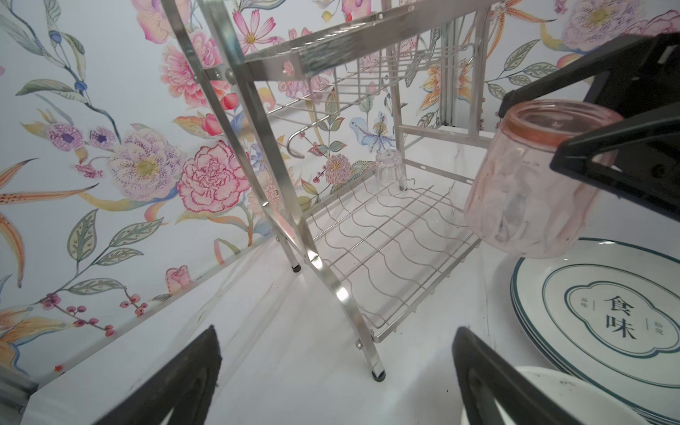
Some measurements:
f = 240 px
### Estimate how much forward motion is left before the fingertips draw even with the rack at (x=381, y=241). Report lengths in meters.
0.329

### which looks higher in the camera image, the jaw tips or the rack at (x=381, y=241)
the rack at (x=381, y=241)

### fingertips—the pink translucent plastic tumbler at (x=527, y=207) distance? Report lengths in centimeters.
14.5

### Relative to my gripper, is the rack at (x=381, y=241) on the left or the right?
right

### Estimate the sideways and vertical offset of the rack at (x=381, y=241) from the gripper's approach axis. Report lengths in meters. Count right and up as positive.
0.093, -0.180

